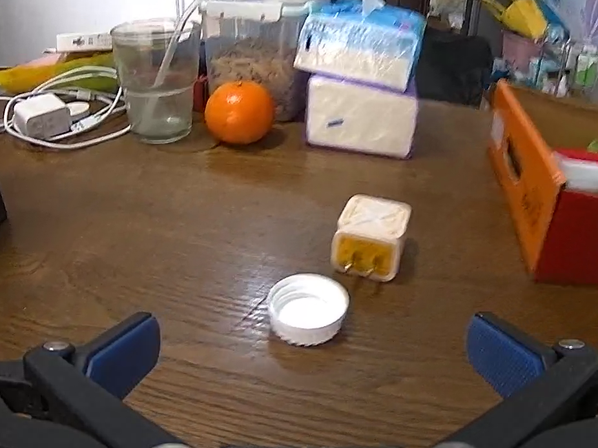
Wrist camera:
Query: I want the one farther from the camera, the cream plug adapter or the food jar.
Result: the food jar
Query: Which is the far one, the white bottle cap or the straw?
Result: the straw
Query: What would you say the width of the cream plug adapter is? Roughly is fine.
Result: 0.04 metres
